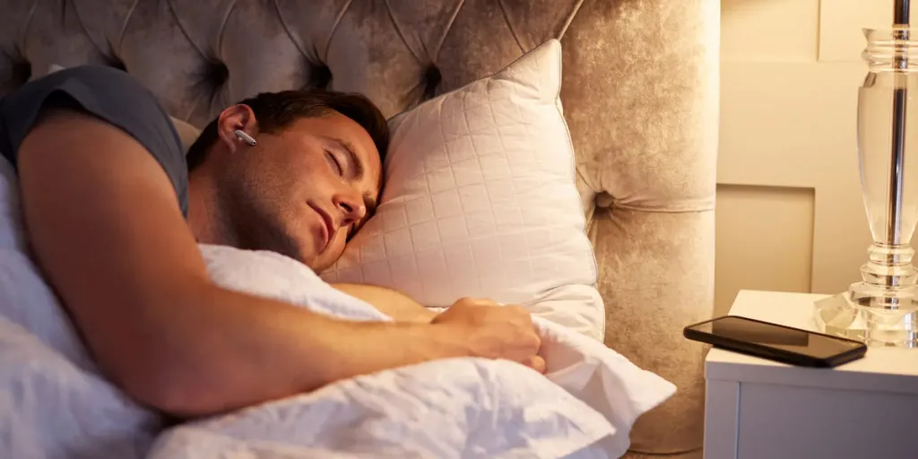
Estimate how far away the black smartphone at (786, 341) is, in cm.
119.1
